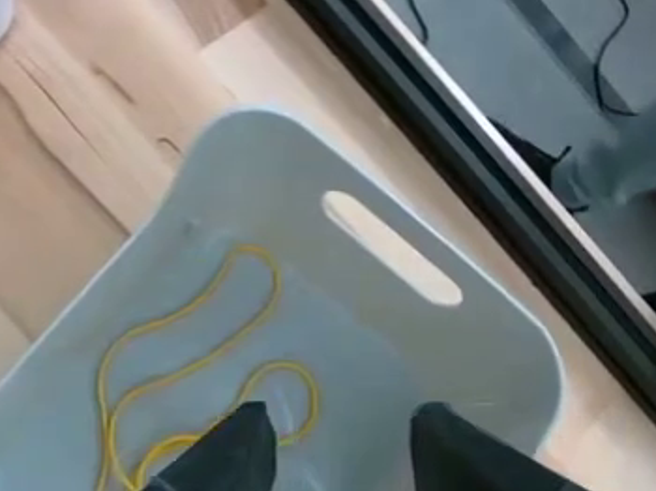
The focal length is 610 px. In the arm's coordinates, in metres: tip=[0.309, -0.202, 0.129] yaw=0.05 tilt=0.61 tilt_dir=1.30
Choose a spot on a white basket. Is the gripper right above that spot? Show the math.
White basket: pixel (398, 351)
Going straight down, the gripper lands at: (248, 450)
Gap right in the image ≈ 0.059 m
Gap up in the image ≈ 0.040 m
Image right, in the arm's axes = (cos(yaw), sin(yaw)) = (cos(0.05), sin(0.05)) = (0.999, 0.050)
Image up, in the arm's axes = (-sin(yaw), cos(yaw)) = (-0.050, 0.999)
Move = gap right × image right + gap up × image up = 0.059 × (0.999, 0.050) + 0.040 × (-0.050, 0.999) = (0.057, 0.043) m
New position = tip + move = (0.309, -0.202) + (0.057, 0.043) = (0.366, -0.159) m
Distance to move = √(0.057² + 0.043²) = 0.071 m
Lined up (within 0.02 m)? 0.071 ≥ 0.02, so no
